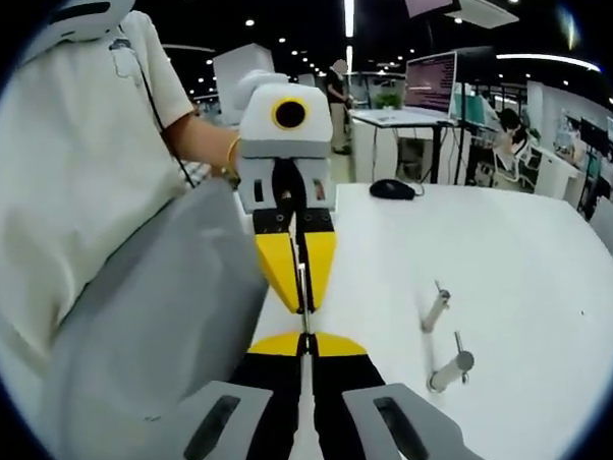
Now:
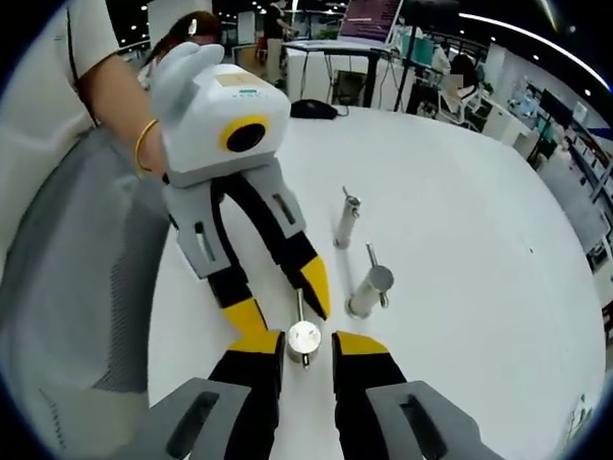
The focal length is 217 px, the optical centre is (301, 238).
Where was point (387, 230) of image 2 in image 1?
[463, 313]
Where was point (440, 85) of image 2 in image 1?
[494, 143]
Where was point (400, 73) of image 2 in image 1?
[458, 136]
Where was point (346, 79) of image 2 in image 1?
[409, 145]
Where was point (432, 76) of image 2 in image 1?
[486, 134]
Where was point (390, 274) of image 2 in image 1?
[471, 357]
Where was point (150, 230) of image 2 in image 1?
[242, 297]
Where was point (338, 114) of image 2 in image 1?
[415, 194]
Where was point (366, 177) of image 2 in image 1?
[445, 262]
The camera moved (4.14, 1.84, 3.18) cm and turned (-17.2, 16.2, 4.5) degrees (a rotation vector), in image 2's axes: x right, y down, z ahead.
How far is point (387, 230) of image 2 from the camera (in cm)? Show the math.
Same point in image 1: (463, 313)
Lens distortion: too large to triangulate
Estimated depth ~ 24.2 cm
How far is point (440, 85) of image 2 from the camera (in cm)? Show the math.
Same point in image 1: (494, 143)
Lens distortion: too large to triangulate
Estimated depth ~ 138.7 cm
